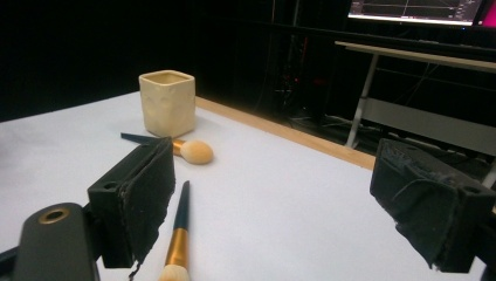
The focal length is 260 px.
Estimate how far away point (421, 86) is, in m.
1.67
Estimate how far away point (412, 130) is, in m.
1.57
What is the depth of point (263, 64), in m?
1.55
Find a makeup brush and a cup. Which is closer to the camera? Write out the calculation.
Makeup brush: pixel (178, 253), depth ~ 25.3 cm
Cup: pixel (163, 94), depth ~ 43.3 cm
Comparison: 25.3 < 43.3
Answer: makeup brush
